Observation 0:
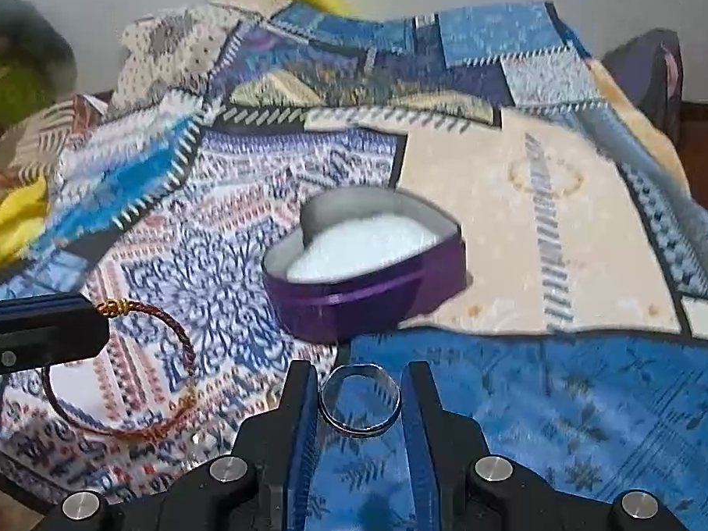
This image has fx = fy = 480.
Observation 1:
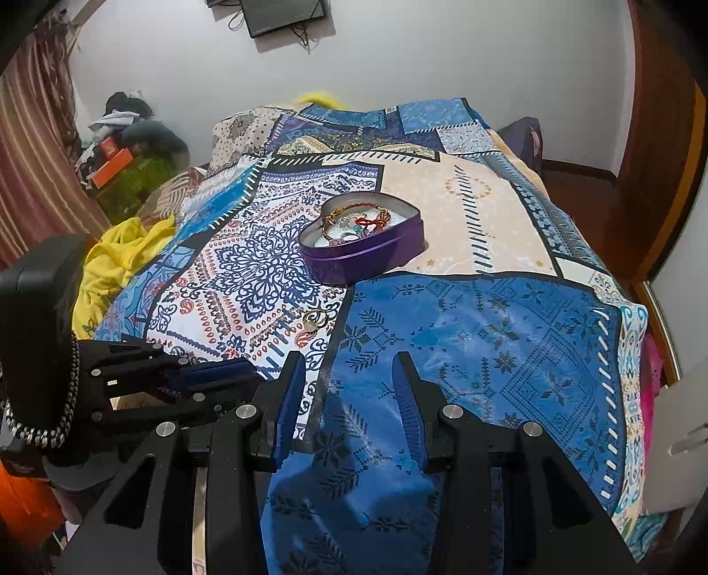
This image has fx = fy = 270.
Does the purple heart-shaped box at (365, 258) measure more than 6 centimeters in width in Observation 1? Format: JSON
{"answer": true}

